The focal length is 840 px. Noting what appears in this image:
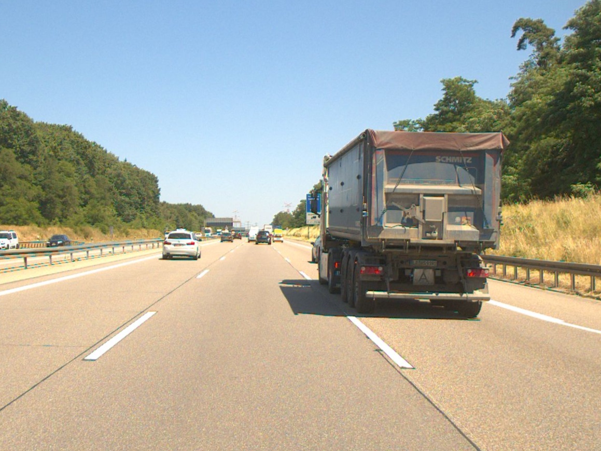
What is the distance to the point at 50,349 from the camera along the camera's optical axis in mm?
10463

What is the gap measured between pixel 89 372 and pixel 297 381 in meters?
2.22

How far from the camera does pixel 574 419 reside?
7195mm

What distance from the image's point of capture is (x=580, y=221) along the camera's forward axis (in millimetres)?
34328

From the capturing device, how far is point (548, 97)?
63170 mm

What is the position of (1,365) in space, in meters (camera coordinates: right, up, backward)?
(-3.31, -1.47, -9.12)

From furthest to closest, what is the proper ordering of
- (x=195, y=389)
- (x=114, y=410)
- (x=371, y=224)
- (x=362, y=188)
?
1. (x=362, y=188)
2. (x=371, y=224)
3. (x=195, y=389)
4. (x=114, y=410)

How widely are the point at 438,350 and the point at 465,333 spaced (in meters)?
2.03

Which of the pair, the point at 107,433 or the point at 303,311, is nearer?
the point at 107,433

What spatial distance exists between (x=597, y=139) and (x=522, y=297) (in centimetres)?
3775

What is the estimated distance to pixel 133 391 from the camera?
7.89 m

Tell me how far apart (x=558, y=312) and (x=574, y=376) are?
8427 mm

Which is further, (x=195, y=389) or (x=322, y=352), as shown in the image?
(x=322, y=352)

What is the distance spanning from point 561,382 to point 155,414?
14.3 ft

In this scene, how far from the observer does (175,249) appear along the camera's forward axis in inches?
1648

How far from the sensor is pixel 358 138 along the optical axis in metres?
16.0

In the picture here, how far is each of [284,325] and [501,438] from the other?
24.8ft

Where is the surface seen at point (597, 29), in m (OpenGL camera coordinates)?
(19.19, 12.11, -55.36)

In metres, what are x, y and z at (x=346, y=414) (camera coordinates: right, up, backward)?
(0.38, -1.53, -7.12)

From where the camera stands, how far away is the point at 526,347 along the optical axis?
38.8 feet

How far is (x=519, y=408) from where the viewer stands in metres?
7.63

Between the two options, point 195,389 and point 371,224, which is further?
point 371,224

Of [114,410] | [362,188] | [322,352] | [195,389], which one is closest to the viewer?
[114,410]
